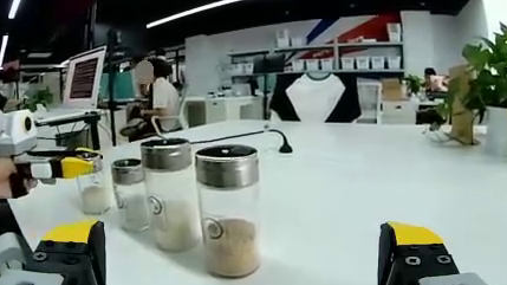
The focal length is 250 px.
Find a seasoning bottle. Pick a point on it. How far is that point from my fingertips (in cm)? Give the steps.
Where the fingertips would meet: at (263, 215), depth: about 12.8 cm
Seasoning bottle: at (225, 167), depth: about 18.4 cm
Forward = object depth - fingertip depth = 18.4 - 12.8 = 5.6 cm
Right of the fingertips: about -2.4 cm
Down from the fingertips: about -1.5 cm
Distance = sqrt(forward^2 + right^2 + down^2) = sqrt(5.6^2 + (-2.4)^2 + (-1.5)^2) = 6.3 cm
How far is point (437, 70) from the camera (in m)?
3.833
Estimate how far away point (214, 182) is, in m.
0.186
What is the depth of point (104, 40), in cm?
189.3
